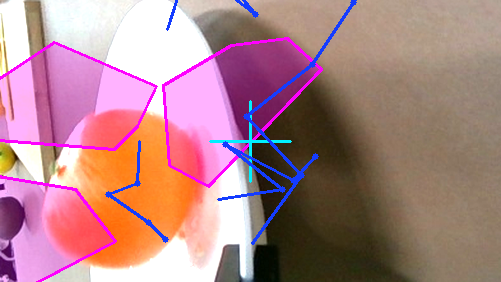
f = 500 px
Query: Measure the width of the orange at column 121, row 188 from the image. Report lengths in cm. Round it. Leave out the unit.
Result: 6
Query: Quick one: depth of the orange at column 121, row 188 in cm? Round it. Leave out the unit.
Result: 20
